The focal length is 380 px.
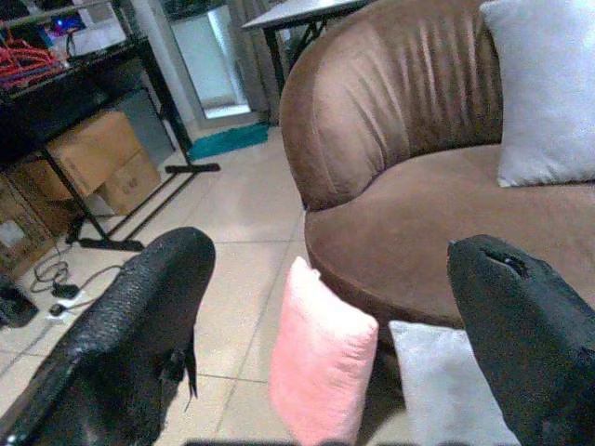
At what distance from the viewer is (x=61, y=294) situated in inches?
54.70

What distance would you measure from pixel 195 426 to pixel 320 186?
0.669 meters

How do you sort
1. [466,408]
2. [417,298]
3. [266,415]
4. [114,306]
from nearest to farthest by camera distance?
[114,306]
[466,408]
[417,298]
[266,415]

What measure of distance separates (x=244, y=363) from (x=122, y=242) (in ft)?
2.926

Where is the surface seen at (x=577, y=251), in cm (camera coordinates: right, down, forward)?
(43.4, 4.3, 59.1)

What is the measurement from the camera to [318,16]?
42.94 inches

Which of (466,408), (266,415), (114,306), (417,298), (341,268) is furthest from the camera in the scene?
(266,415)

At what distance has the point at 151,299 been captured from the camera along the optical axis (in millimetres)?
68

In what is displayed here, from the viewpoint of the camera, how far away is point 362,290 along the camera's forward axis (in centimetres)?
69.8

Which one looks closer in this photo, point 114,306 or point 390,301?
point 114,306

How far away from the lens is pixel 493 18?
78.9 centimetres

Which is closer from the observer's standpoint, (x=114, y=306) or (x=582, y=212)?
(x=114, y=306)

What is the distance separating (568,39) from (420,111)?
31.7 centimetres

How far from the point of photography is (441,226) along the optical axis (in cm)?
69.7

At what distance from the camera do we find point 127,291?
6.7 cm

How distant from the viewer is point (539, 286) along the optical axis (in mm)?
71

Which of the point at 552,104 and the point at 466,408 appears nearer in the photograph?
the point at 466,408

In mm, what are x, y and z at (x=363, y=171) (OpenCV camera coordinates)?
(148, -122, 890)

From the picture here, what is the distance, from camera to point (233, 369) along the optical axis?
1.047 meters

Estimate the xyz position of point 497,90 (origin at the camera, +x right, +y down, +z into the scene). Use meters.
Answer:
(0.459, -0.310, 0.877)

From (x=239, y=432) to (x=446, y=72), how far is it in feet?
3.245

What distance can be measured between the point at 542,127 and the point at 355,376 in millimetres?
572

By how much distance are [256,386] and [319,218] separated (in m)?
0.482
